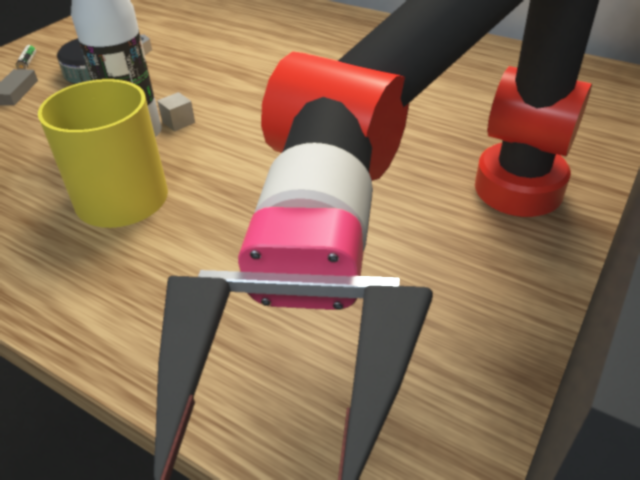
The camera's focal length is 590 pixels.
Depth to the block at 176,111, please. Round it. About 67 centimeters from the camera.
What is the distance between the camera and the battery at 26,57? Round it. About 80 centimeters.
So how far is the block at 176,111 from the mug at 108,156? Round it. 18 centimeters
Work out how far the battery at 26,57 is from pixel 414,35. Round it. Close to 65 centimeters.
